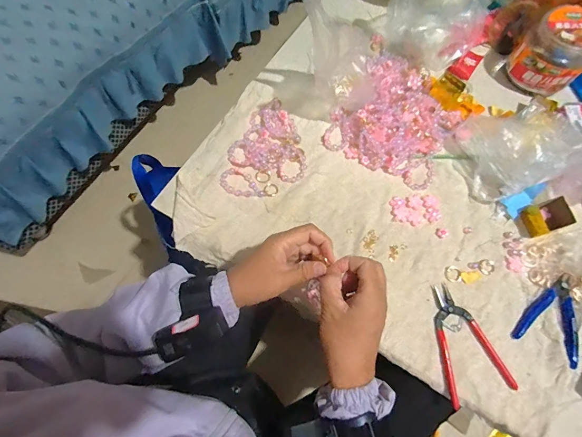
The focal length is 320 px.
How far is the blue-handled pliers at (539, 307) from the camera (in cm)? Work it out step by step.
Edge pixels: (569, 276), (570, 368)
Physical size across the view ≈ 12.6 cm
Size in pixels = √((570 − 569)² + (368 − 276)²) = 92 px
Distance = focal length × physical size / size in pixels = 320 × 12.6 / 92 = 43.8 cm
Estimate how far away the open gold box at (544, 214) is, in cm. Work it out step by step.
Edge pixels: (522, 225), (569, 207)
Physical size across the view ≈ 7.5 cm
Size in pixels = √((569 − 522)² + (225 − 207)²) = 50 px
Distance = focal length × physical size / size in pixels = 320 × 7.5 / 50 = 48.0 cm
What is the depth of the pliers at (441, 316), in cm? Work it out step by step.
Edge pixels: (432, 286), (516, 390)
Physical size across the view ≈ 17.9 cm
Size in pixels = √((516 − 432)² + (390 − 286)²) = 134 px
Distance = focal length × physical size / size in pixels = 320 × 17.9 / 134 = 42.7 cm
